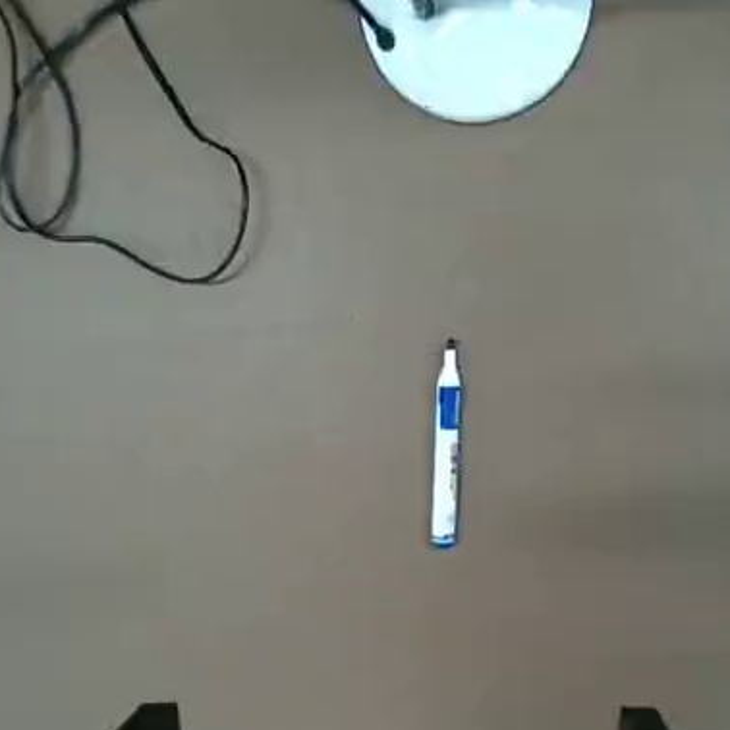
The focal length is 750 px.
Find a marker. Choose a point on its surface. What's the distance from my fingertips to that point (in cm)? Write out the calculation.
Where the fingertips would meet: at (403, 717), depth ≈ 15.6 cm
Marker: at (445, 447), depth ≈ 49.4 cm
Ahead = object depth − fingertip depth = 49.4 − 15.6 = 33.8 cm
Right of the fingertips ≈ 0.9 cm
Down from the fingertips ≈ -6.8 cm
Distance = √(ahead² + right² + down²) = √(33.8² + 0.9² + (-6.8)²) = 34.5 cm
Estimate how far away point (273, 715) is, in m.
0.530
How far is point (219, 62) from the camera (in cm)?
46.2
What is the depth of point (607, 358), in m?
0.483
